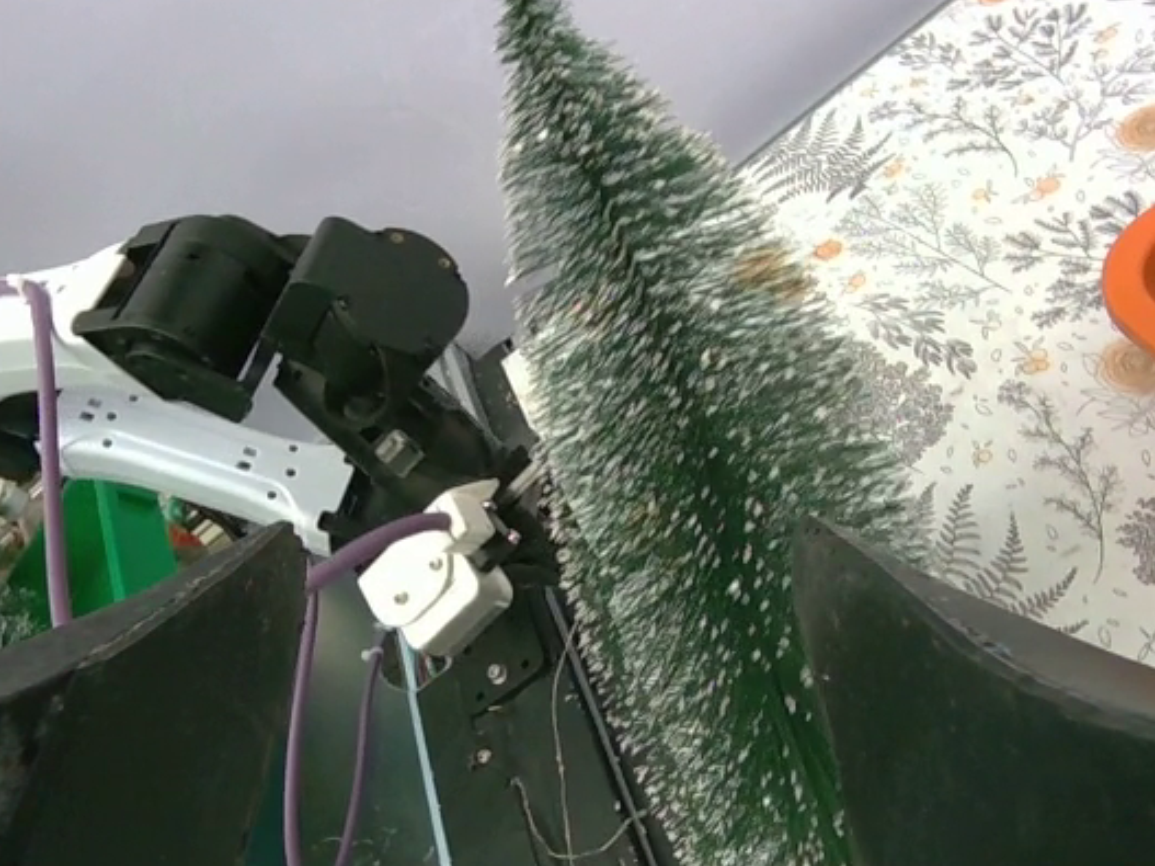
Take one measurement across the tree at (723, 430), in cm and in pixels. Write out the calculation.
Real size ≈ 8.5 cm
Edge pixels: (548, 464), (860, 405)
Size in pixels = √((860 − 548)² + (464 − 405)²) = 318 px
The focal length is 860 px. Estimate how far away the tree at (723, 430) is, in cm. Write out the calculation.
Distance from the camera = focal length × real size / size in pixels = 860 × 8.5 / 318 = 23.0 cm
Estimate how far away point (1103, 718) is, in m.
0.07
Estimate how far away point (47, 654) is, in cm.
8.7
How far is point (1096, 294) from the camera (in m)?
0.50
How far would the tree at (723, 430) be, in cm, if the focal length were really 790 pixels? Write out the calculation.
Distance from the camera = focal length × real size / size in pixels = 790 × 8.5 / 318 = 21.1 cm
